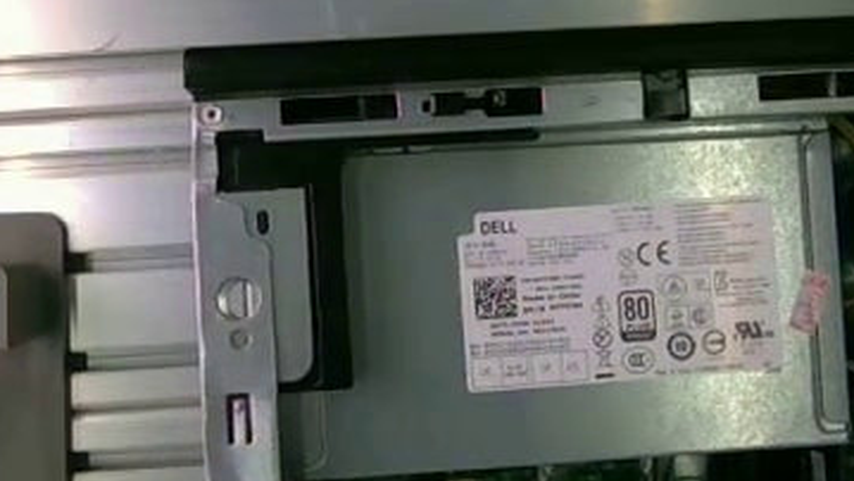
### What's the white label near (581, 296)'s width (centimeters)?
Looks like 4.2 cm.

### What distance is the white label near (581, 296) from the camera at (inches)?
Somewhere near 8.9 in.

